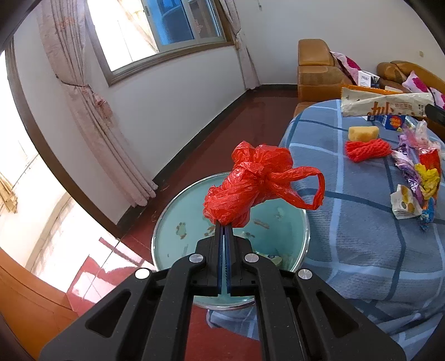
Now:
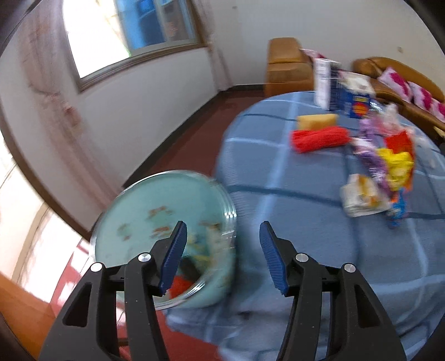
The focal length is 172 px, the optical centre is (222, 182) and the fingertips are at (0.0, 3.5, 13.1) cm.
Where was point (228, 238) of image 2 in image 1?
[305, 236]
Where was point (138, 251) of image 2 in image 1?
[191, 251]
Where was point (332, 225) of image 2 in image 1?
[384, 225]
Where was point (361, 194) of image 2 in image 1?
[403, 201]
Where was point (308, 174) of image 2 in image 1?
[362, 182]
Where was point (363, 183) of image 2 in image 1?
[404, 193]
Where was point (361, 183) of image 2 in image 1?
[403, 192]
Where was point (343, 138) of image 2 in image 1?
[386, 151]
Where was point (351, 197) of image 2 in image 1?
[396, 203]
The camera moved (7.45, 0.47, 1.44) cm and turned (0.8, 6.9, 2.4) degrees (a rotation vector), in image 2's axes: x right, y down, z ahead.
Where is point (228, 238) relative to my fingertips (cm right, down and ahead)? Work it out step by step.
Same point in image 1: (305, 236)
Lens distortion: too large to triangulate
Depth by eye ≈ 17.7 cm
Right of the camera ≈ 0.7 cm
Down from the camera ≈ 6.0 cm
Offset = (right, down, depth) − fingertips = (0.7, 6.0, 17.7) − (0.0, 3.5, 13.1) = (0.7, 2.5, 4.6) cm
Would the fingertips close on that exact spot? no
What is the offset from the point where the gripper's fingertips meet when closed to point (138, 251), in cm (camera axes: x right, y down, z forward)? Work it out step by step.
Same point in image 1: (191, 251)
Lens distortion: too large to triangulate
Depth by eye ≈ 29.5 cm
Right of the camera ≈ -16.9 cm
Down from the camera ≈ 13.9 cm
Offset = (right, down, depth) − fingertips = (-16.9, 13.9, 29.5) − (0.0, 3.5, 13.1) = (-16.9, 10.4, 16.4) cm
Would the fingertips close on that exact spot? no
